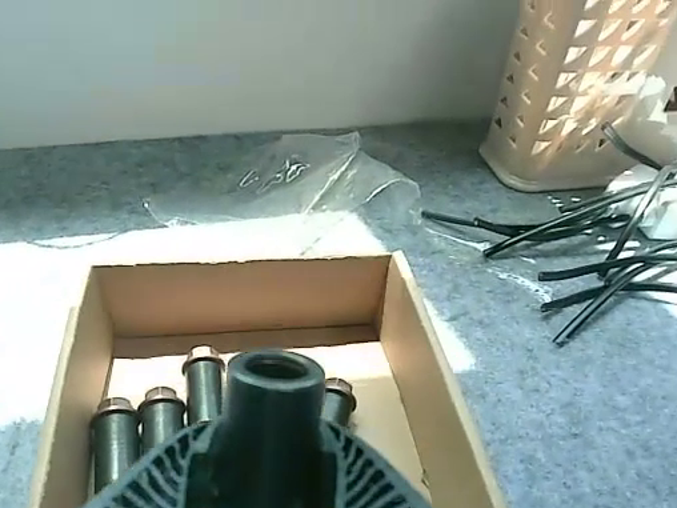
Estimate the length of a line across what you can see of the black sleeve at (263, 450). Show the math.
Physical span ≈ 2.1 cm
Opposite edges: (209, 446), (320, 456)
Apparent span = √((320 - 209)² + (456 - 446)²) = 111 px
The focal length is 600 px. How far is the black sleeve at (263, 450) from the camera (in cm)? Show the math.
Distance = focal length · physical span / apparent span = 600 · 2.1 / 111 = 11.4 cm
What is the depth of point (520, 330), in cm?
33.4
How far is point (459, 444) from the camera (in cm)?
22.5
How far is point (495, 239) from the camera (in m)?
0.393
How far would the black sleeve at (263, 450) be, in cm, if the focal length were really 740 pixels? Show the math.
Distance = focal length · physical span / apparent span = 740 · 2.1 / 111 = 14.0 cm
